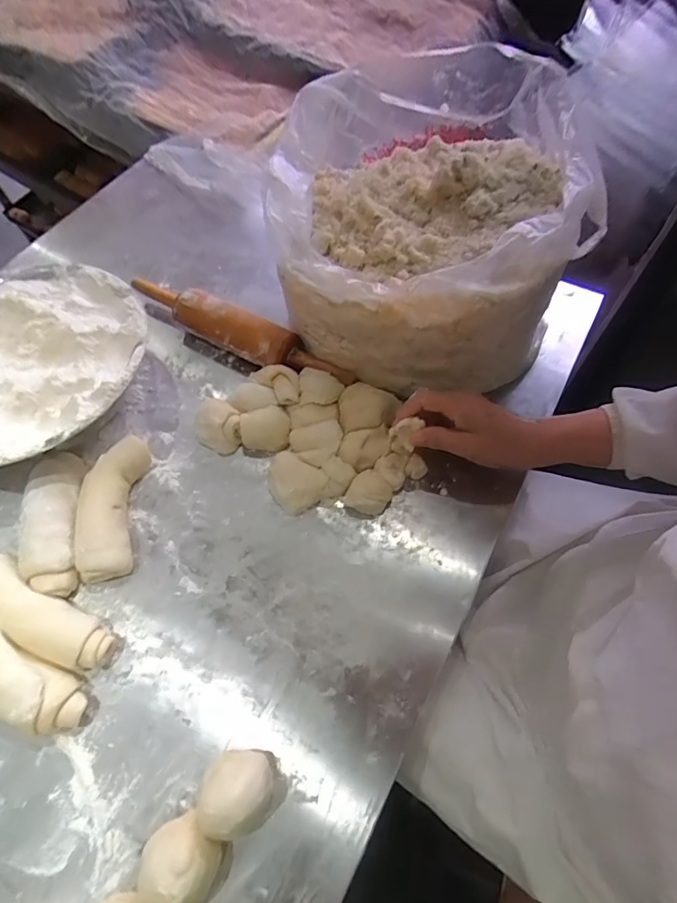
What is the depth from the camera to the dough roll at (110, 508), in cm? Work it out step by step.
Edges: (125, 436), (99, 582)
Real span across the line of sight ≈ 15.7 cm
Span in pixels = √((125 − 99)² + (582 − 436)²) = 148 px
Focal length ≈ 460 px
Distance = focal length × real span ÷ span in pixels = 460 × 15.7 ÷ 148 = 48.8 cm
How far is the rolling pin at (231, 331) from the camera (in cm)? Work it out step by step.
Edges: (133, 280), (352, 383)
Real span across the line of sight ≈ 31.0 cm
Span in pixels = √((352 − 133)² + (383 − 280)²) = 242 px
Distance = focal length × real span ÷ span in pixels = 460 × 31.0 ÷ 242 = 58.9 cm
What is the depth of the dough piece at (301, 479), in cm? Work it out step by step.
Edges: (268, 470), (319, 500)
Real span across the line of sight ≈ 6.5 cm
Span in pixels = √((319 − 268)² + (500 − 470)²) = 59 px
Distance = focal length × real span ÷ span in pixels = 460 × 6.5 ÷ 59 = 50.7 cm
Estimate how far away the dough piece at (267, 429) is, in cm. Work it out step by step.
Edges: (238, 428), (290, 428)
Real span across the line of sight ≈ 5.9 cm
Span in pixels = 290 − 238 = 52 px
Distance = focal length × real span ÷ span in pixels = 460 × 5.9 ÷ 52 = 52.2 cm
